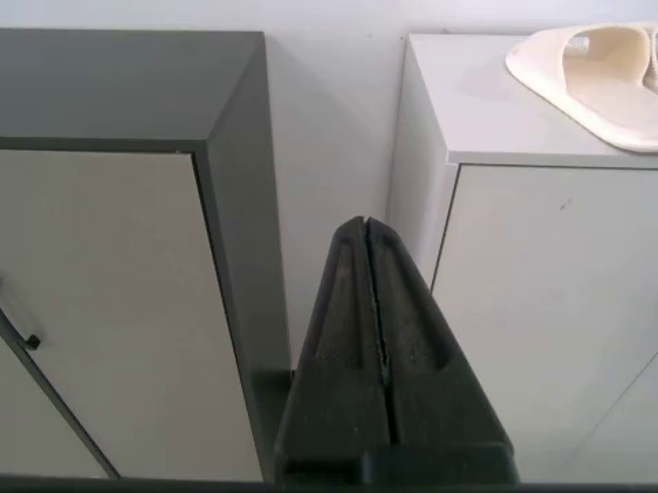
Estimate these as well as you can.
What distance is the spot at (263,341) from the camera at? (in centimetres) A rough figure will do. 59 centimetres
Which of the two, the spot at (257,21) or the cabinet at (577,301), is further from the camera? the spot at (257,21)
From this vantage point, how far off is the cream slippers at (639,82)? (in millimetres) 345 millimetres
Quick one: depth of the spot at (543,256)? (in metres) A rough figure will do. 0.35 metres
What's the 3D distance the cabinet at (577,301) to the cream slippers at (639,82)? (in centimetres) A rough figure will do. 18 centimetres
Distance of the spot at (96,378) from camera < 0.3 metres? no
